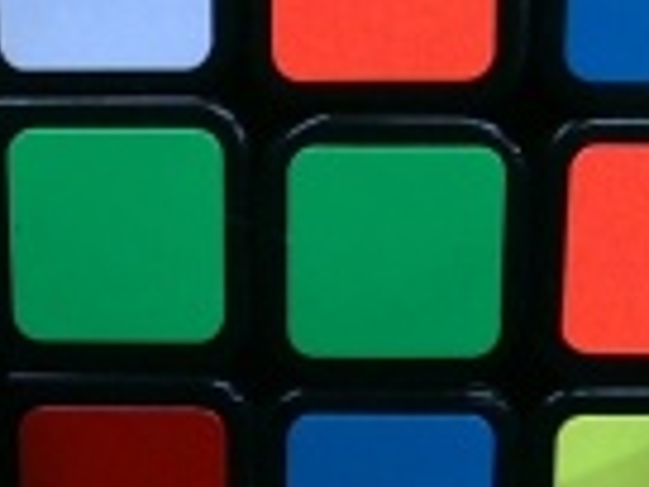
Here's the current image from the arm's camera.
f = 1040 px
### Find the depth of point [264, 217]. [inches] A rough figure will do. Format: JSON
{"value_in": 3}

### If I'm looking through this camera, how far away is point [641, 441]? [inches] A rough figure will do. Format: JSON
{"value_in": 3}

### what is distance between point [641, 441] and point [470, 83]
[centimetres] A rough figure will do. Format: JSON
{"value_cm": 3}

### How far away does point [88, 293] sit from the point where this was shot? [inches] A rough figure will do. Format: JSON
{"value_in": 3}

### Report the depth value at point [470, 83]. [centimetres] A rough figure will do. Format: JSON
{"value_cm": 7}

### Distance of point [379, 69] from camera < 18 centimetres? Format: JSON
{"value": true}

